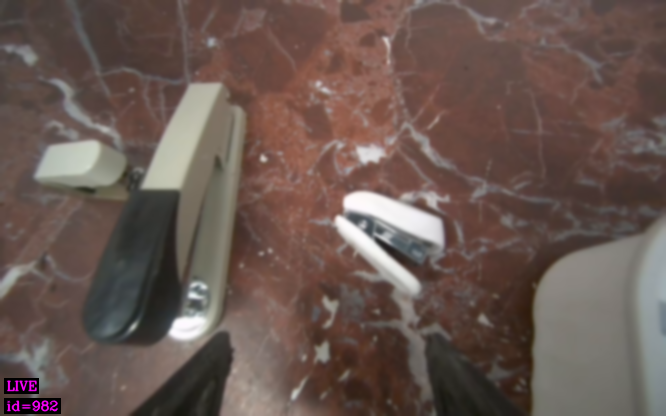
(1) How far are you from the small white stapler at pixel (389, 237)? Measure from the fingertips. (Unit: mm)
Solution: 64
